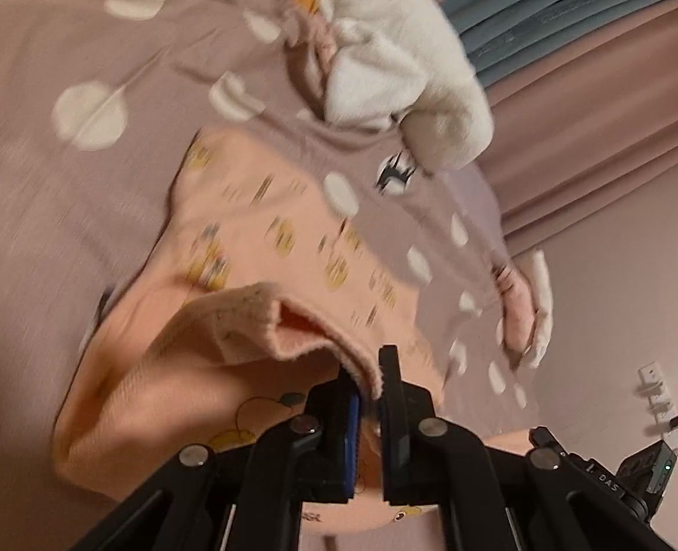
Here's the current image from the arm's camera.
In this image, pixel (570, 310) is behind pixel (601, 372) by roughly 10.0 inches.
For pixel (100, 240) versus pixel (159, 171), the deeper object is pixel (159, 171).
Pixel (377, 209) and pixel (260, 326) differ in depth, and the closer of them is pixel (260, 326).
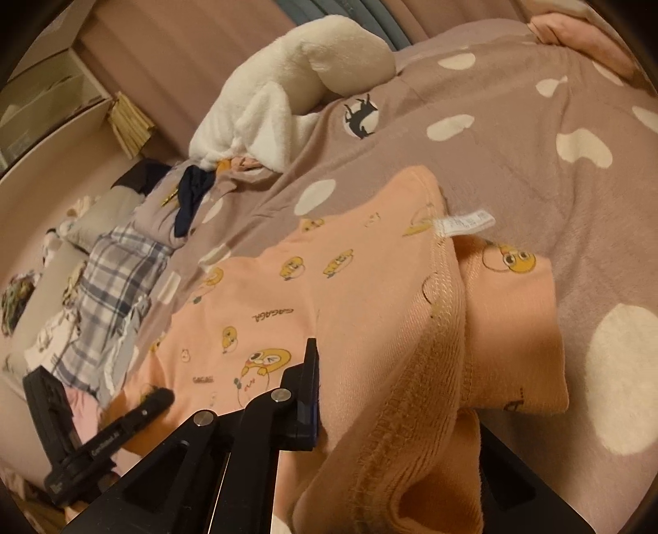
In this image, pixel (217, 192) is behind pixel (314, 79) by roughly 5.3 inches.
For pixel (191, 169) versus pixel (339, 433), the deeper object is pixel (191, 169).
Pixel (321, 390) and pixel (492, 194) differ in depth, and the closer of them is pixel (321, 390).
